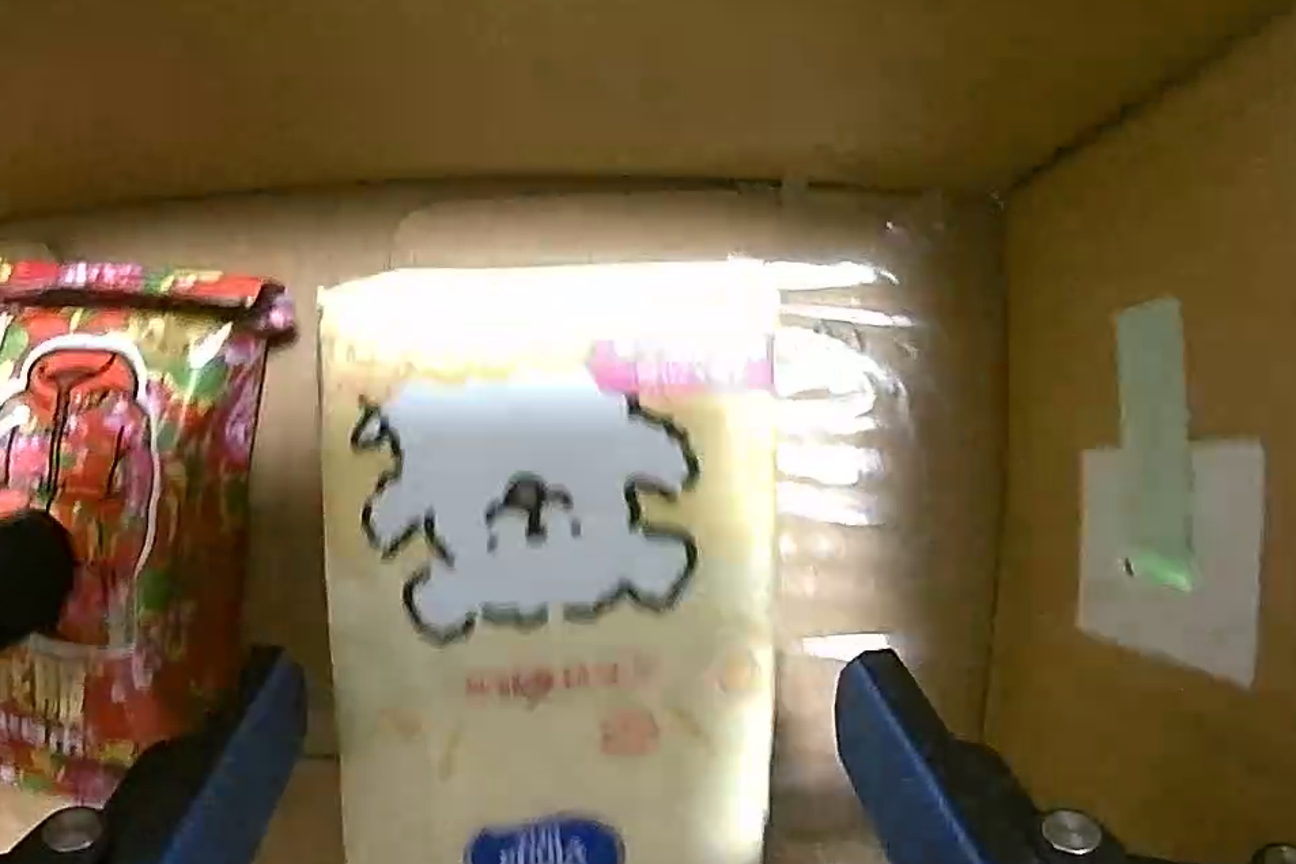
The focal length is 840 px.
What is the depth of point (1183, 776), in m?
0.081
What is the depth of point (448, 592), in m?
0.100
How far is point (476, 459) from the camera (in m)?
0.100
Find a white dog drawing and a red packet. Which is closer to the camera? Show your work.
White dog drawing: at (524, 479), depth ≈ 9.9 cm
Red packet: at (109, 388), depth ≈ 13.7 cm
Depths: 9.9 < 13.7
Answer: white dog drawing
